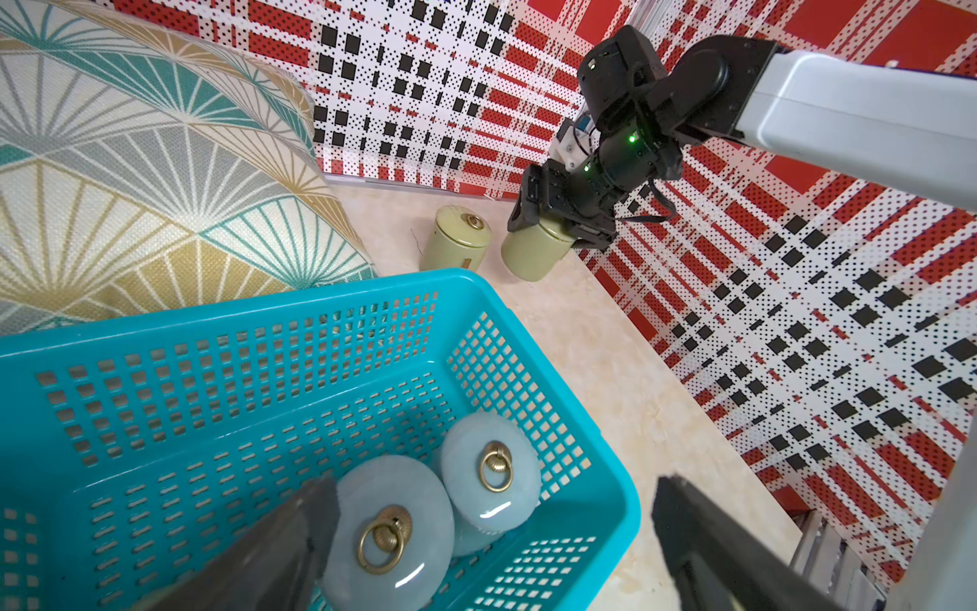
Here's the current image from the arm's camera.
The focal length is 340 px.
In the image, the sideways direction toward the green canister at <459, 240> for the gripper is left.
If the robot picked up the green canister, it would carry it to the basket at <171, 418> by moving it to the left in the frame.
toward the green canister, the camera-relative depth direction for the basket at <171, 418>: farther
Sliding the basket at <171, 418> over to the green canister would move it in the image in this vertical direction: up.
